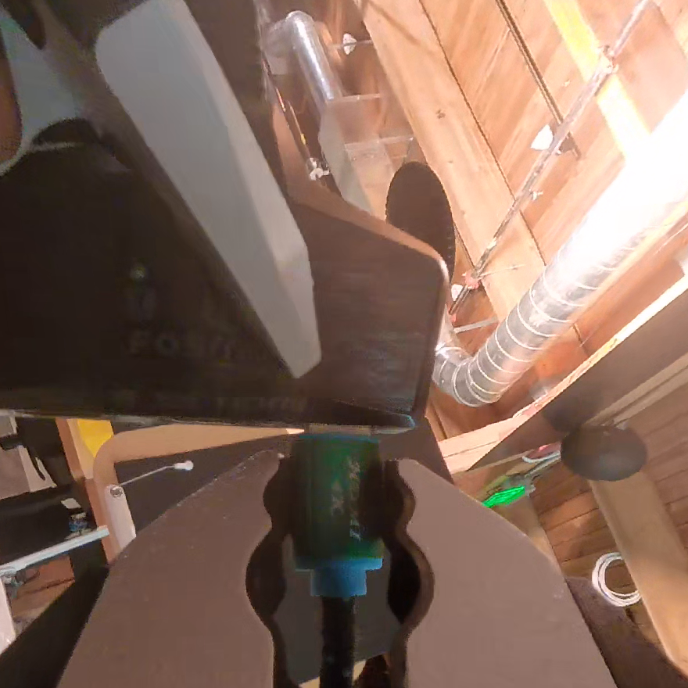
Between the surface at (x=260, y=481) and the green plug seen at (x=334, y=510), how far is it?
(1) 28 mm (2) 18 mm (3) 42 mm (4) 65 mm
(2) 18 mm
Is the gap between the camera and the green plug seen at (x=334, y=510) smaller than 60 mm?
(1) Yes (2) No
(2) No
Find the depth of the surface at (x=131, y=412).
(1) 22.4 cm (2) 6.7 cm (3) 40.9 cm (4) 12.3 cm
(4) 12.3 cm
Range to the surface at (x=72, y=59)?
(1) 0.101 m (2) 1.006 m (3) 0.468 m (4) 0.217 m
(1) 0.101 m
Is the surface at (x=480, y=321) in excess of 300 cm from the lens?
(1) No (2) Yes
(2) Yes
